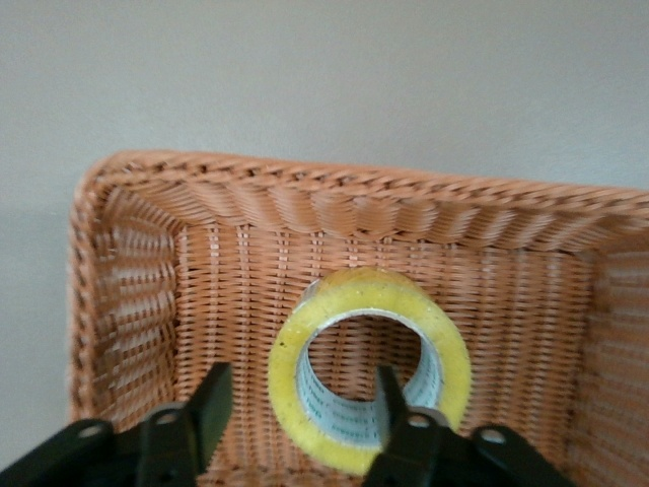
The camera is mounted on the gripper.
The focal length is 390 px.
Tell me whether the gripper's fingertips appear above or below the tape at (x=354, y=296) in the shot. below
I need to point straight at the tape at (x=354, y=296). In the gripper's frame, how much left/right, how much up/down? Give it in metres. right 0.024, then up 0.032
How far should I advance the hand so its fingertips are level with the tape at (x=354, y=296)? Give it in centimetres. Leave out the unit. 4.9
